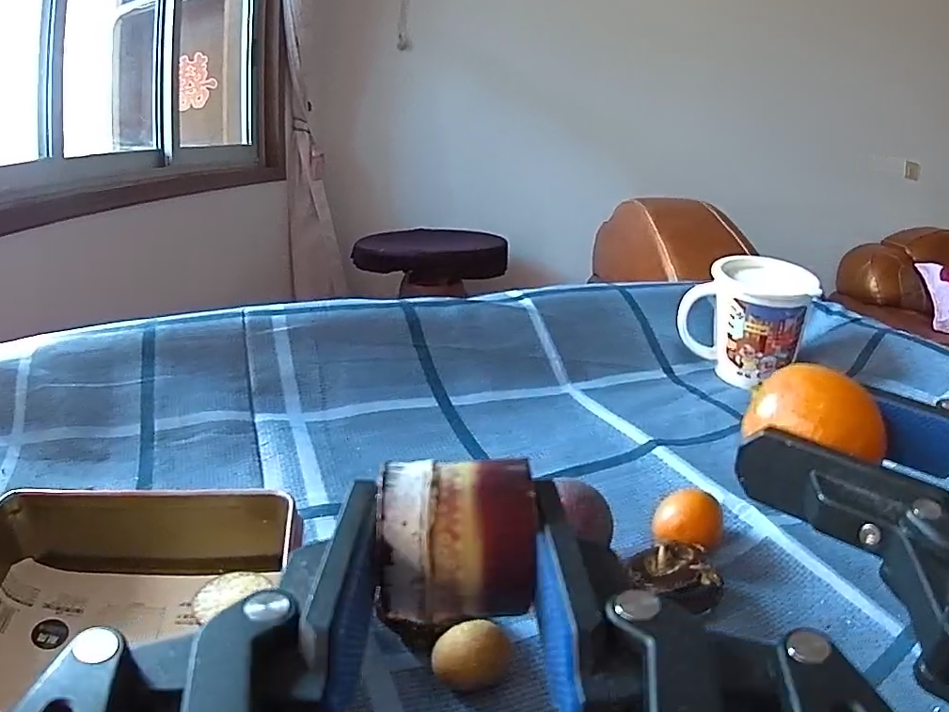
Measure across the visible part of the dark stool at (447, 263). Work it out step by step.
Real size ≈ 58.7 cm
Endpoints: (352, 263), (508, 263)
Size in pixels = 508 - 352 = 156 px
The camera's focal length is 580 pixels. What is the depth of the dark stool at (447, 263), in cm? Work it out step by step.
Distance from the camera = focal length · real size / size in pixels = 580 · 58.7 / 156 = 218.2 cm
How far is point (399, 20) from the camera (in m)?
2.295
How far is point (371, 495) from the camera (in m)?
0.108
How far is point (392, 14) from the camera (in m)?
2.287
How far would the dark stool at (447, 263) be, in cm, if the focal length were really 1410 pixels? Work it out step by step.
Distance from the camera = focal length · real size / size in pixels = 1410 · 58.7 / 156 = 530.6 cm
